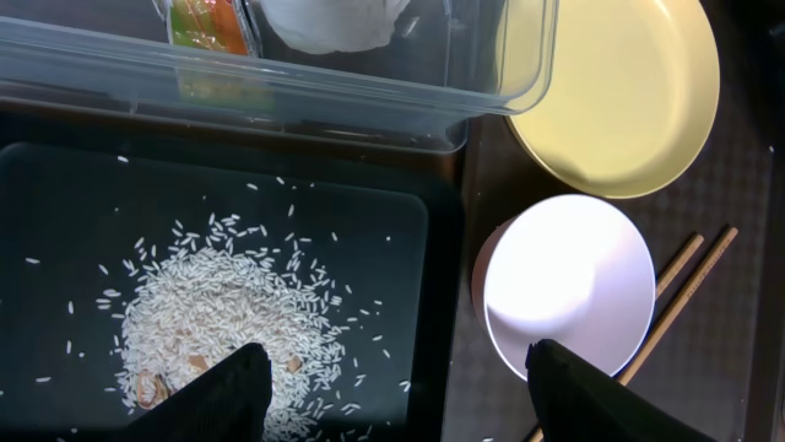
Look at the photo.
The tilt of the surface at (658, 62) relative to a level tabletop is 6°.
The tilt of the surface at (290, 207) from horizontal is 0°.
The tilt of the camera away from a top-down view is 13°.
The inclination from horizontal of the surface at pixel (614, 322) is 68°.
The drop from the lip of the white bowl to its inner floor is 4.2 centimetres.
